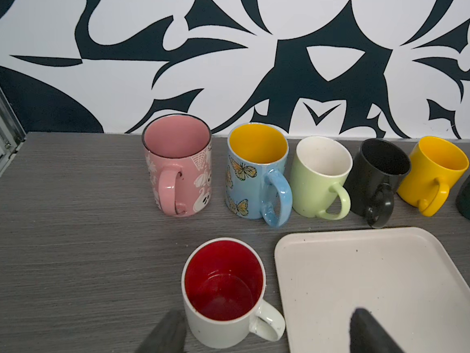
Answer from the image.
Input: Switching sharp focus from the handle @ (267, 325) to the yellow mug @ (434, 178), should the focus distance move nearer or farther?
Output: farther
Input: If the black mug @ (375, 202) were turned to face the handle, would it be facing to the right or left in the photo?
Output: left
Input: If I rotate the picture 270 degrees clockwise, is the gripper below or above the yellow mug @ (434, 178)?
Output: below
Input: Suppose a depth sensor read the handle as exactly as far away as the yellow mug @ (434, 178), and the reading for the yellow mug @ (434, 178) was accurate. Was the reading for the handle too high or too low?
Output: too high
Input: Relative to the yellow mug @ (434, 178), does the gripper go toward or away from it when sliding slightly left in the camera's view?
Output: away from
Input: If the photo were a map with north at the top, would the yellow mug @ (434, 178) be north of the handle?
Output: yes
